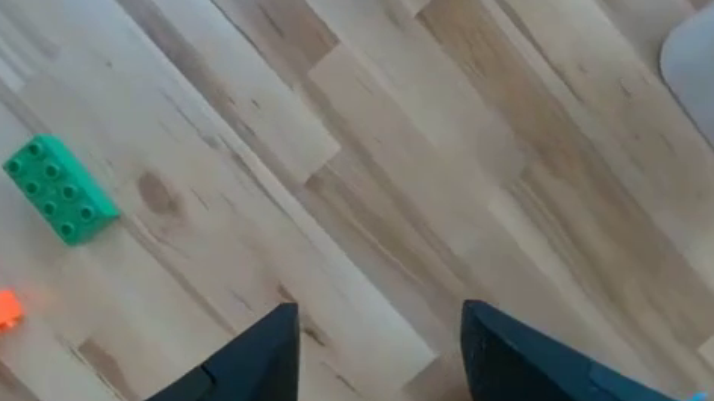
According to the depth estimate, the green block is 12 inches from the camera.
